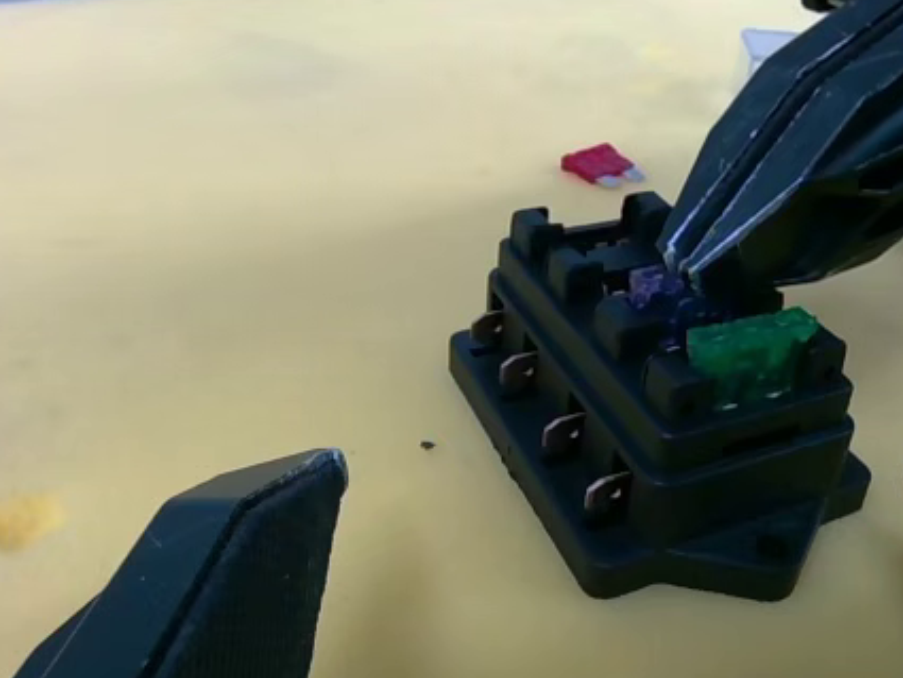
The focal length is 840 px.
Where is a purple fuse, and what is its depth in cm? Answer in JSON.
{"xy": [659, 292], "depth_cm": 12.9}
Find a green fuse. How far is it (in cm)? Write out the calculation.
Position in the image: (753, 349)
Edges: (695, 369), (799, 347)
Apparent size = √((799 − 695)² + (369 − 347)²) = 106 px
True size ≈ 1.6 cm
Depth = focal length × true size / apparent size = 840 × 1.6 / 106 = 12.7 cm
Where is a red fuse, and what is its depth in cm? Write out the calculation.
Position in the image: (598, 162)
Edges: (561, 164), (634, 164)
Apparent size = 634 − 561 = 73 px
True size ≈ 2.2 cm
Depth = focal length × true size / apparent size = 840 × 2.2 / 73 = 25.3 cm
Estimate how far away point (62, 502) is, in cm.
14.0
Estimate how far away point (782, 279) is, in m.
0.13
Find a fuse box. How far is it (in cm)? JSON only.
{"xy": [655, 409], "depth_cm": 12.2}
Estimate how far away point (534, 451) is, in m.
0.14
